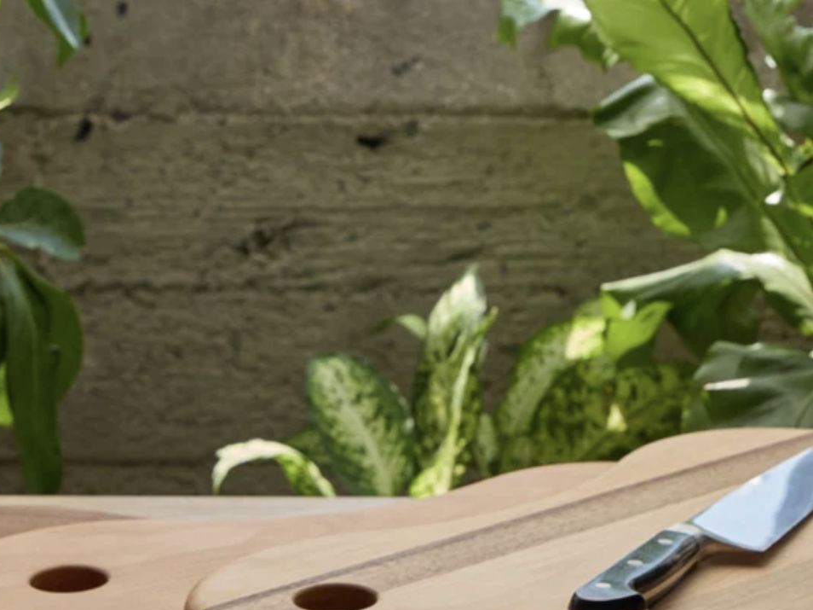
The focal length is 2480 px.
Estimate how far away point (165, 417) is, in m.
2.378
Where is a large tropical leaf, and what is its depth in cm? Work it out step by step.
Pixel: (694, 171)
Endpoints: (608, 98), (784, 246)
Size in the image = sqrt((784 - 608)^2 + (246 - 98)^2) = 230 px
Actual size: about 17.4 cm
Depth = focal length * actual size / size in the image = 2480 * 17.4 / 230 = 187.6 cm
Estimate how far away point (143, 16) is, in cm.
224.7
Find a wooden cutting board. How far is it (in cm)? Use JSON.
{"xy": [158, 594], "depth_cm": 128.4}
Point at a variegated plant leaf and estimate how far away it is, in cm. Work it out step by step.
Pixel: (458, 415)
Endpoints: (436, 495), (492, 311)
Size in the image = sqrt((492 - 436)^2 + (495 - 311)^2) = 192 px
Actual size: about 15.7 cm
Depth = focal length * actual size / size in the image = 2480 * 15.7 / 192 = 202.8 cm
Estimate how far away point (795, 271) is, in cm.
183.6
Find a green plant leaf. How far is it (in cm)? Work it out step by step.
Pixel: (31, 382)
Endpoints: (16, 266), (45, 491)
Size in the image = sqrt((45 - 16)^2 + (491 - 266)^2) = 227 px
Actual size: about 15.9 cm
Depth = focal length * actual size / size in the image = 2480 * 15.9 / 227 = 173.7 cm
